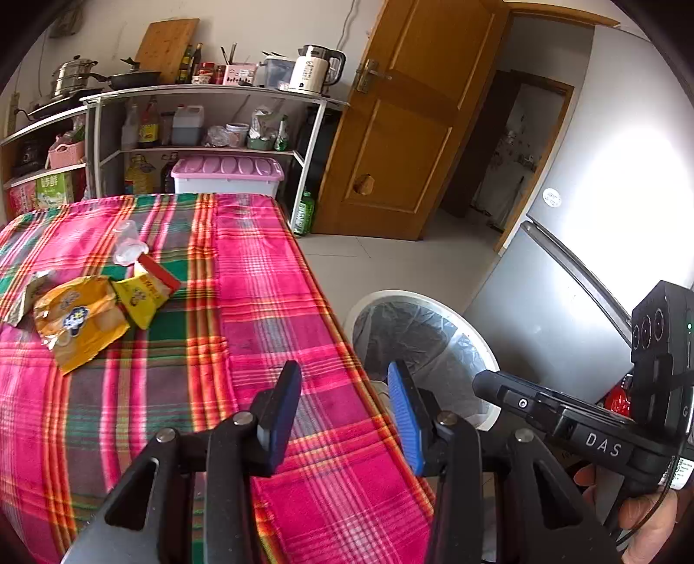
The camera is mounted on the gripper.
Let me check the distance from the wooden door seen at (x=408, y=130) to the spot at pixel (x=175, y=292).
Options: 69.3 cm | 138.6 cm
138.6 cm
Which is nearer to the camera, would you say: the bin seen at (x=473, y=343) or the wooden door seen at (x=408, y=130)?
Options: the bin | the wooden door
the bin
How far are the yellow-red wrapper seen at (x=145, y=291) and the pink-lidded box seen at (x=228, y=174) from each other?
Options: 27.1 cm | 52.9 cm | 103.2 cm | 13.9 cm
103.2 cm
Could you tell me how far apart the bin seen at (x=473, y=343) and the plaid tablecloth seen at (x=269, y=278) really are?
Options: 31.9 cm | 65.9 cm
31.9 cm
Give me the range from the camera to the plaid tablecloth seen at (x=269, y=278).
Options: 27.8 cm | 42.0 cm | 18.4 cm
27.8 cm
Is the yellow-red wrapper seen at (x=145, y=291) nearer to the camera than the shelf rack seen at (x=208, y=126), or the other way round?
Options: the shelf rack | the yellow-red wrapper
the yellow-red wrapper
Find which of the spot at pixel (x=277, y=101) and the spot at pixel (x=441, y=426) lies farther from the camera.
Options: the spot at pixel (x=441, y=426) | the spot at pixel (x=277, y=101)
the spot at pixel (x=277, y=101)
